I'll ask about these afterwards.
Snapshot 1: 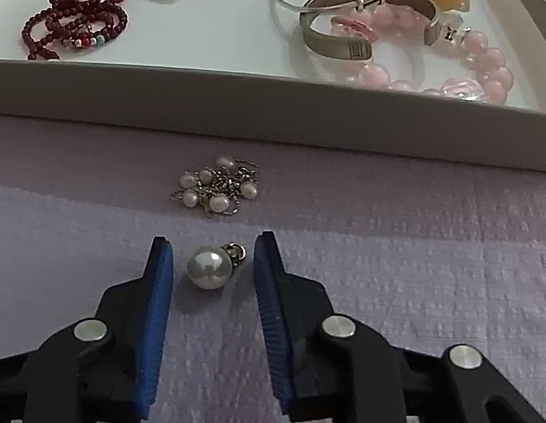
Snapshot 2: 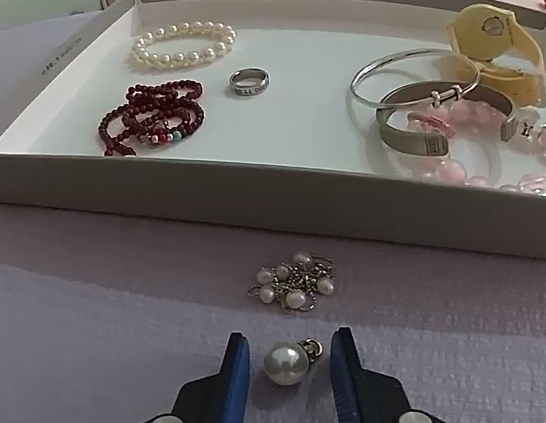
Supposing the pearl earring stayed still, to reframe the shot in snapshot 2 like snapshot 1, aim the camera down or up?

Down

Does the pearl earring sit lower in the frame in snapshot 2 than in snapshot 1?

Yes

